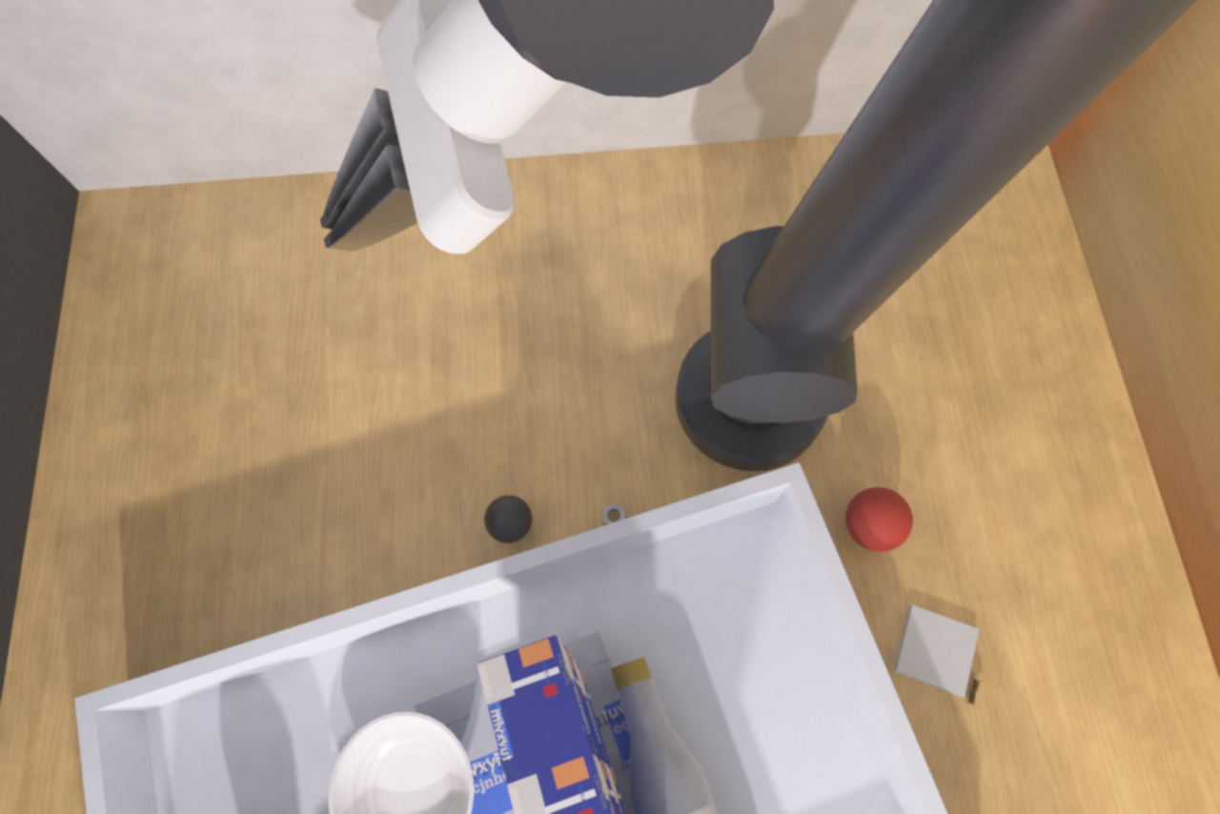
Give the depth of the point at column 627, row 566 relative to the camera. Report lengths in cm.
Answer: It's about 74.2 cm away.
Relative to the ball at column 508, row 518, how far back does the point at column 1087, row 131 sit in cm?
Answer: Approximately 21.9 cm.
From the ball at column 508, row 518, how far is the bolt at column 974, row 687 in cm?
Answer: Looks like 42.0 cm.
